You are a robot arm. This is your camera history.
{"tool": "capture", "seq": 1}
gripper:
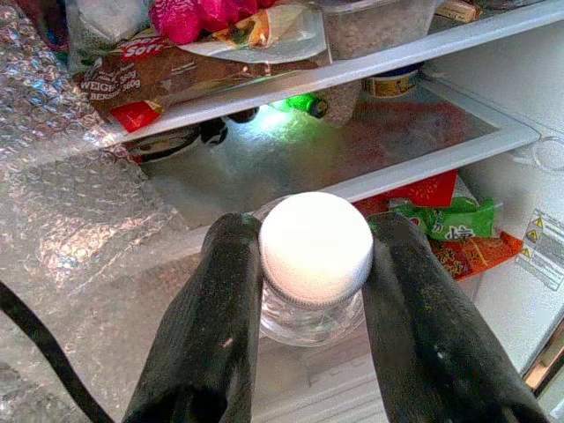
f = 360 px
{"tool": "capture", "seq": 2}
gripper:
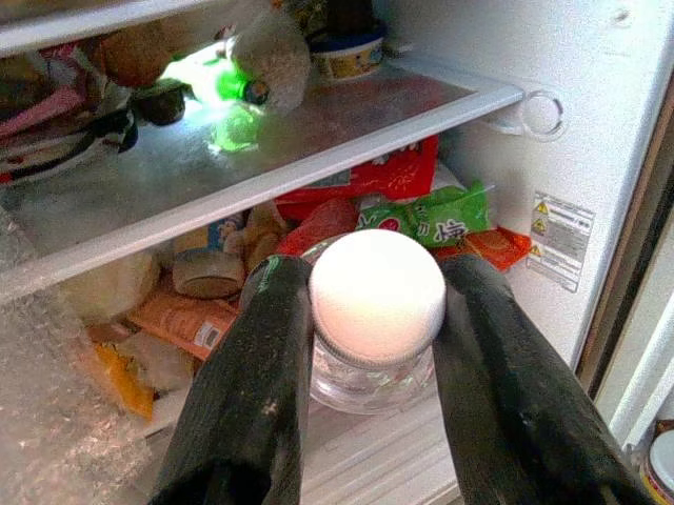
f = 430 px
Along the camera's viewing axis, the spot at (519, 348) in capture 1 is 63.7 cm out.
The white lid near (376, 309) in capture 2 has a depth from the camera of 8.4 cm.
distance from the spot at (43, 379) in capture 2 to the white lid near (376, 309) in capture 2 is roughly 28.1 cm
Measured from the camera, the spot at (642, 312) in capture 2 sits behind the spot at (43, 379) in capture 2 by 15.1 cm.
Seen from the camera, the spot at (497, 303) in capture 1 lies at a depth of 64.0 cm.
